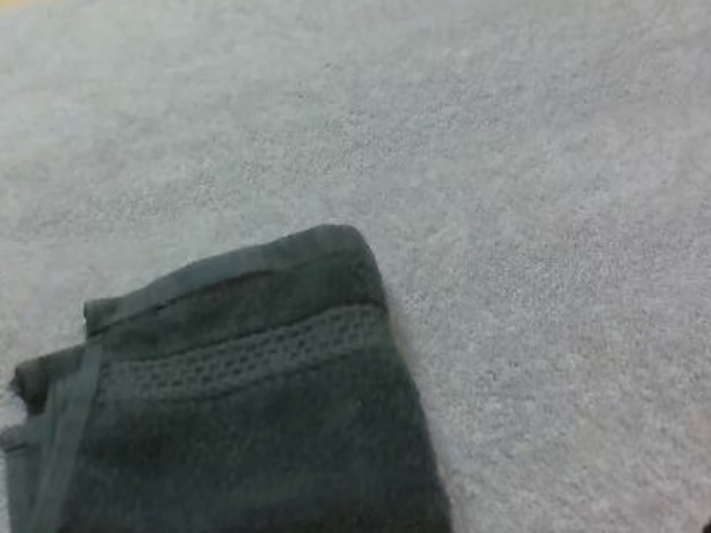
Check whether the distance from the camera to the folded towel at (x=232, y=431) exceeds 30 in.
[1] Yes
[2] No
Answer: [2]
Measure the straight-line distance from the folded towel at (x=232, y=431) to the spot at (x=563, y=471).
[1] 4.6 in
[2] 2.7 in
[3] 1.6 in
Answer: [1]
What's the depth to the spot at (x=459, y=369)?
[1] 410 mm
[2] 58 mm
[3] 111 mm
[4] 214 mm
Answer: [1]
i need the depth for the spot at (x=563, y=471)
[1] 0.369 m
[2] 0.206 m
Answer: [1]
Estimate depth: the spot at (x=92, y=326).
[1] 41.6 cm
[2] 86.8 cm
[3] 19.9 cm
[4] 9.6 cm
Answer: [1]
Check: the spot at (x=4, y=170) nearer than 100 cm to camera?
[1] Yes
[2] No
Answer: [1]
